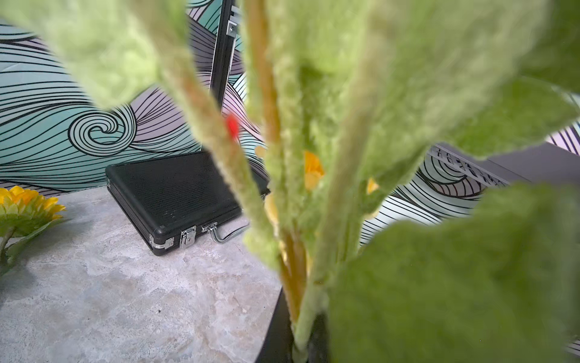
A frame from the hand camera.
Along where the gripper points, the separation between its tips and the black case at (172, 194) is 29.3 cm.
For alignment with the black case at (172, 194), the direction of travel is left.
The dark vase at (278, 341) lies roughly 3.2 cm from the fingertips.
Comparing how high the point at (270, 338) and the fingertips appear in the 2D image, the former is lower.
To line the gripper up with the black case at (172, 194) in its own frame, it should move 25.3 cm left and 12.2 cm down.
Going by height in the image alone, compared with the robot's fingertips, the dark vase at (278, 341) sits lower.
